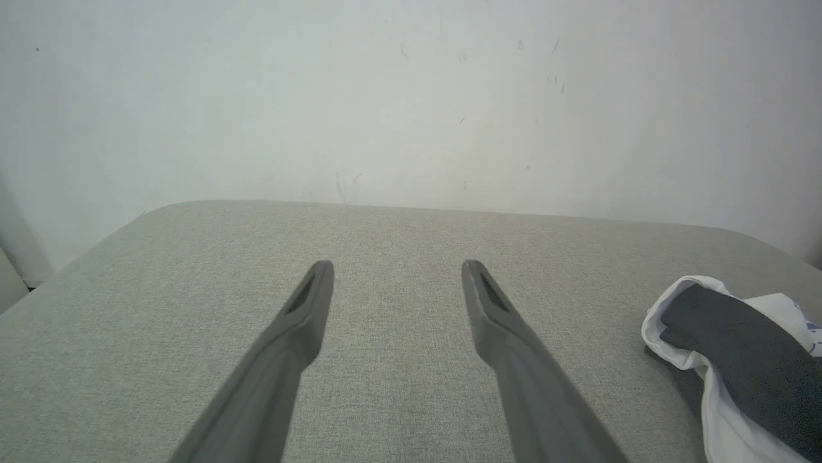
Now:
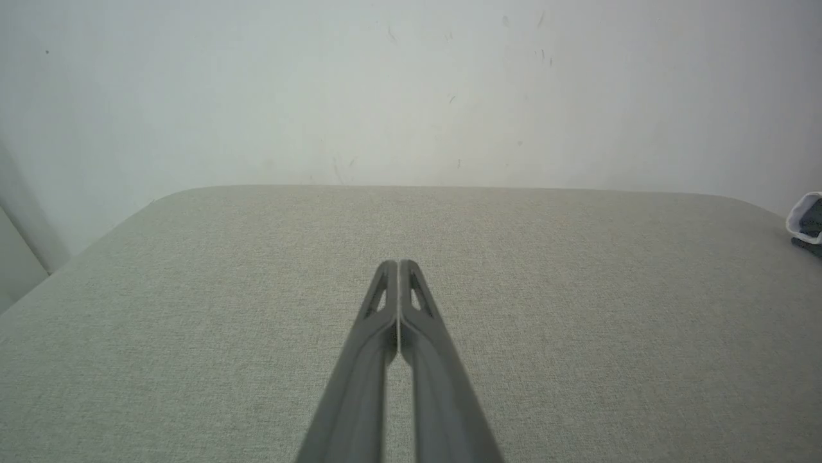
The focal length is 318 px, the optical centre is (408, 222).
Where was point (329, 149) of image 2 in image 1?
[333, 166]
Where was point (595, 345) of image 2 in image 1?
[633, 406]
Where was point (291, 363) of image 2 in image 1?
[299, 424]
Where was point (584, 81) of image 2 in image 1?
[595, 110]
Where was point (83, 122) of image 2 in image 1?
[73, 127]
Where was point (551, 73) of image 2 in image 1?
[563, 100]
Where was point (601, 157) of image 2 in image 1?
[609, 185]
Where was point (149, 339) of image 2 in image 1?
[134, 387]
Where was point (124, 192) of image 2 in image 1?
[113, 202]
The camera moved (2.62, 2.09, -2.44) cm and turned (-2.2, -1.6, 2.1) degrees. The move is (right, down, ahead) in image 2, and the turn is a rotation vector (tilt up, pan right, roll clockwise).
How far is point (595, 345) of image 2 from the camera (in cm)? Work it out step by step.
Same point in image 1: (633, 406)
Lens distortion: too large to triangulate
Depth by eye ≈ 24.8 cm
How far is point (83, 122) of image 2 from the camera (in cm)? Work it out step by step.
Same point in image 1: (73, 127)
Lens distortion: too large to triangulate
Depth by eye ≈ 62.8 cm
